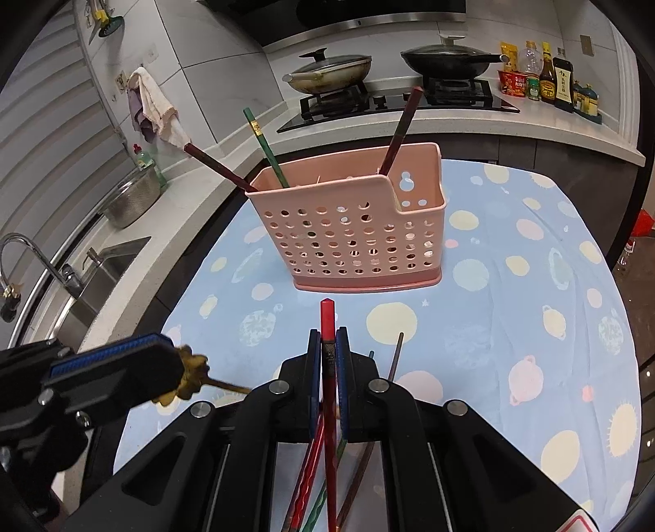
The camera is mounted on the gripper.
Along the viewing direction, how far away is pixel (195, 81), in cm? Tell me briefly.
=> The camera is separated from pixel (195, 81) by 53.4 cm.
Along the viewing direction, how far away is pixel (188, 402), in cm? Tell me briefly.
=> The camera is separated from pixel (188, 402) by 24.7 cm.
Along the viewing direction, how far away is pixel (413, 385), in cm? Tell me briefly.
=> The camera is separated from pixel (413, 385) by 21.0 cm.
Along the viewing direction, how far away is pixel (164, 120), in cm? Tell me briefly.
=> The camera is separated from pixel (164, 120) by 58.1 cm.
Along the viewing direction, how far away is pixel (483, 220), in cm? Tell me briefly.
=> The camera is separated from pixel (483, 220) by 31.9 cm.
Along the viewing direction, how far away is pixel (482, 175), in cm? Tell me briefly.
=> The camera is separated from pixel (482, 175) by 37.8 cm.
